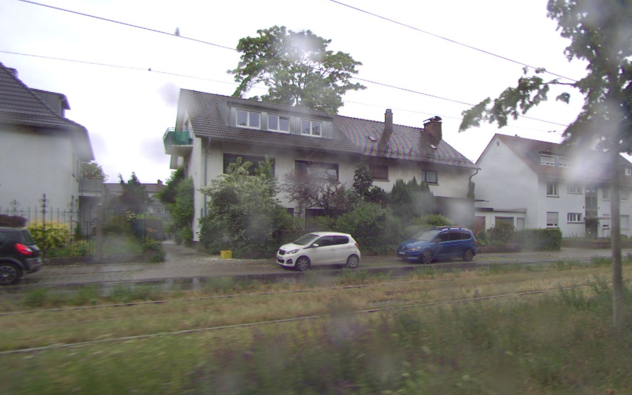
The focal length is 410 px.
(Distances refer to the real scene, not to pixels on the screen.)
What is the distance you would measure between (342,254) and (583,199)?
1422 inches

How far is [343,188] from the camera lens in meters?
27.5

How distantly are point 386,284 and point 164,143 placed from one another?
73.6 feet

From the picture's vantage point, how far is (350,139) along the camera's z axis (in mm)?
28793

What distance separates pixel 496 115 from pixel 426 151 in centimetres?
2708

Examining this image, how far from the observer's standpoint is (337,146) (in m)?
26.8

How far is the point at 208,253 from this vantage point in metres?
20.5

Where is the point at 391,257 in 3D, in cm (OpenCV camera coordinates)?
(377, 287, 1986)

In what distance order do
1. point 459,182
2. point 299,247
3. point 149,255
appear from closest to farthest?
point 299,247
point 149,255
point 459,182

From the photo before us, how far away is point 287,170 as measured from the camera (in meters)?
26.0

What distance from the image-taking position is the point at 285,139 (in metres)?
25.4

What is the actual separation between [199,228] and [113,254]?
19.0ft

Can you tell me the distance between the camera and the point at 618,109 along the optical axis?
4.61 metres

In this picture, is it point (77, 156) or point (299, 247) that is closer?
point (299, 247)

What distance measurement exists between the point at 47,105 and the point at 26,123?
1.66m

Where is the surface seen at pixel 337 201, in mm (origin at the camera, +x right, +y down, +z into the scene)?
(1265, 216, 23021)

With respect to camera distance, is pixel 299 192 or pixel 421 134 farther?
pixel 421 134

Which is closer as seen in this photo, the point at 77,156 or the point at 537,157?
the point at 77,156

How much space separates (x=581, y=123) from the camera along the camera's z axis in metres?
5.03

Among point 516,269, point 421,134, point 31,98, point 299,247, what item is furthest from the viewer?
point 421,134

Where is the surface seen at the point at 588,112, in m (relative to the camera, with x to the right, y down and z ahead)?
(3.45, -1.04, 4.91)

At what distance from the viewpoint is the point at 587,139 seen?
4.86m

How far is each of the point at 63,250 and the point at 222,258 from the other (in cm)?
599
